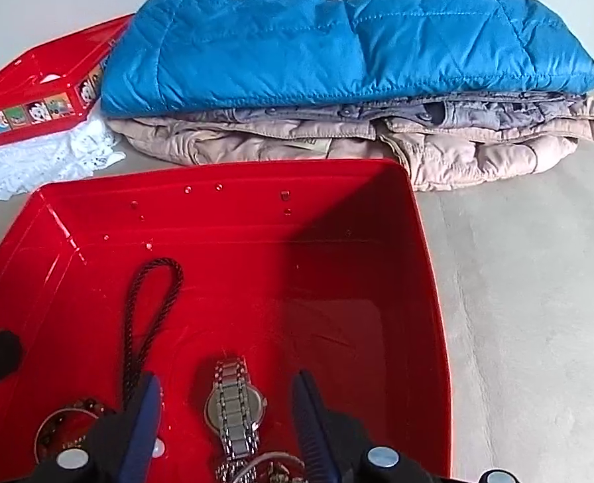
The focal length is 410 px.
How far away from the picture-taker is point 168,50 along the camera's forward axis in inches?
13.02

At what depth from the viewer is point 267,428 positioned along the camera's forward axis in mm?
195

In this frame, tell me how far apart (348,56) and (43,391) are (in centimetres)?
33.6

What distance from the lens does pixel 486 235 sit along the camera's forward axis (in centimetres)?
27.4

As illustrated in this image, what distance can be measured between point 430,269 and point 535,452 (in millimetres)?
121

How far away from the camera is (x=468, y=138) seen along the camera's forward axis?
1.030 ft

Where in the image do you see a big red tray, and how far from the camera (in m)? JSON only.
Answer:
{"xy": [227, 223], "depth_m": 0.277}

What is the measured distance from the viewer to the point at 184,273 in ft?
0.886

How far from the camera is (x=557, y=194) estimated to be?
0.299 m

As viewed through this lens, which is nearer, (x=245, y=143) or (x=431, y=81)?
(x=431, y=81)

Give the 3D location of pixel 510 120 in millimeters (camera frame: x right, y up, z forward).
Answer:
(194, 109, 318)

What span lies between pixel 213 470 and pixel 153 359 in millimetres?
80

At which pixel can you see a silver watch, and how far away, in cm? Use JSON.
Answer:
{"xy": [237, 412], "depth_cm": 18.7}

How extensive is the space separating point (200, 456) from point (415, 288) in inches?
5.46

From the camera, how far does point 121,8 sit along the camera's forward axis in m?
0.526

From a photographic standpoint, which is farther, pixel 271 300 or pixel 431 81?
pixel 431 81

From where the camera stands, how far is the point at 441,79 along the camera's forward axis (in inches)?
11.64

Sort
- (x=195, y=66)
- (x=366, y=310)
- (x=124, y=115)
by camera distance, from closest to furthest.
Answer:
1. (x=366, y=310)
2. (x=195, y=66)
3. (x=124, y=115)

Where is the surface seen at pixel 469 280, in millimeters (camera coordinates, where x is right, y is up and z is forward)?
(113, -23, 248)
